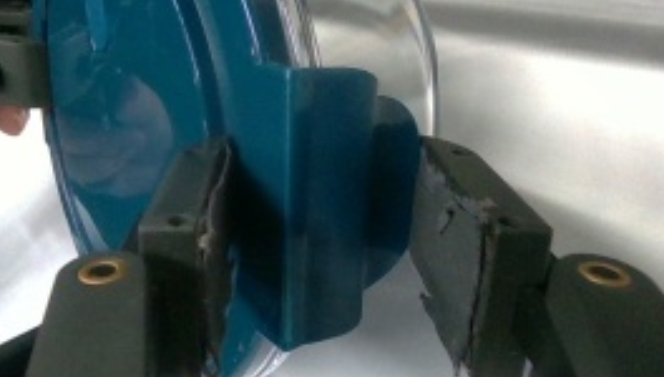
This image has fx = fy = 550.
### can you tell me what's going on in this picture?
a robot gripper with dark, worn finger pads is positioned around the tab of a shiny blue lid, with a silvery surface behind it.

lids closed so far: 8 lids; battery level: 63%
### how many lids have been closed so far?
8 lids

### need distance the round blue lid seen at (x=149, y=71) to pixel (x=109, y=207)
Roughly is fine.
around 7 centimetres

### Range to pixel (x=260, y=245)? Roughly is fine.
around 9 centimetres

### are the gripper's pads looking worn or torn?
yes, the dark pads have ragged, peeling edges.

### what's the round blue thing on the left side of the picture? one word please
lid

